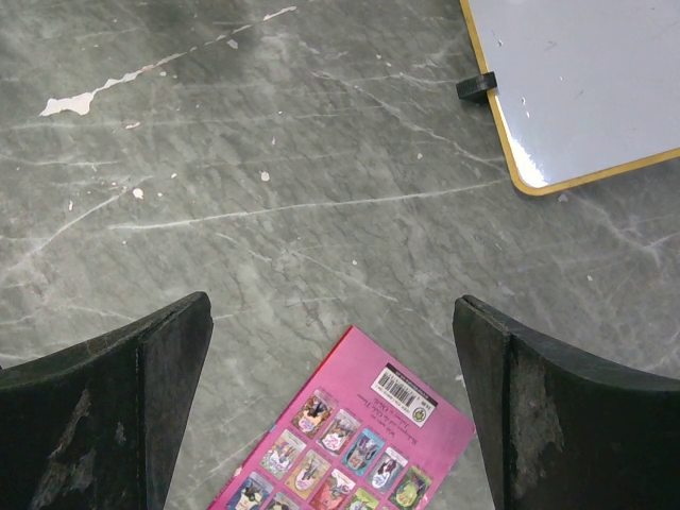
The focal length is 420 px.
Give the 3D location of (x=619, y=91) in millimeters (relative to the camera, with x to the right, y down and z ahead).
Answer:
(206, -121, 313)

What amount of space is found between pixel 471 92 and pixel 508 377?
294mm

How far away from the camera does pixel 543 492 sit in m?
0.086

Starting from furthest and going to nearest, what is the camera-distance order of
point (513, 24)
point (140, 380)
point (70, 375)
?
point (513, 24), point (140, 380), point (70, 375)

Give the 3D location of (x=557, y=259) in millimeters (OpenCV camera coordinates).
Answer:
(187, 7, 371)

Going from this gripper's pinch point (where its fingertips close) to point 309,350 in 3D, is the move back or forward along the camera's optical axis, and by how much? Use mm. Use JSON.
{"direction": "forward", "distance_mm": 172}

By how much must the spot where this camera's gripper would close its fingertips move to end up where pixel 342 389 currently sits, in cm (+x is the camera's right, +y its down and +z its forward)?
(-0.1, 8.8, 16.8)

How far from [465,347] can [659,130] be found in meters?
0.283

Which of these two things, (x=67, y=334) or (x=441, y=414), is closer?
(x=67, y=334)

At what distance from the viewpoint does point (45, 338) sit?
11.32 inches

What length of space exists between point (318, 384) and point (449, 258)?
0.485ft

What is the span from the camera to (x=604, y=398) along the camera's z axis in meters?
0.066

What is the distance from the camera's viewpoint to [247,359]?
0.312 meters

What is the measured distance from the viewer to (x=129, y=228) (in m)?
0.305

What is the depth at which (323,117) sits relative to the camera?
0.343 m

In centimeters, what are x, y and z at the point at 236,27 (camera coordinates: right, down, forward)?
(-9.1, -18.3, 33.7)

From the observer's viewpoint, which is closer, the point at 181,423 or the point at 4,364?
the point at 181,423

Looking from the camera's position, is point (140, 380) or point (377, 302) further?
point (377, 302)

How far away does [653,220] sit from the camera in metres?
0.396

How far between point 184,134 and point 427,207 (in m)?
0.203

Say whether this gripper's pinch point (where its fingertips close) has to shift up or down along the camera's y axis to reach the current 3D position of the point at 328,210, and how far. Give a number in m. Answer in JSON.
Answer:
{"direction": "up", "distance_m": 0.050}

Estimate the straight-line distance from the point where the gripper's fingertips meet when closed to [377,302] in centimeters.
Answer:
18.9

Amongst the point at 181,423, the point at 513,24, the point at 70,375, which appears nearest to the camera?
the point at 70,375

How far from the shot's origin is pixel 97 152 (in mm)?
307

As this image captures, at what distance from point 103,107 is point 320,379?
0.858 ft

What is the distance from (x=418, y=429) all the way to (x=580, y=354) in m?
0.259

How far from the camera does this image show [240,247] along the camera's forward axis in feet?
1.048
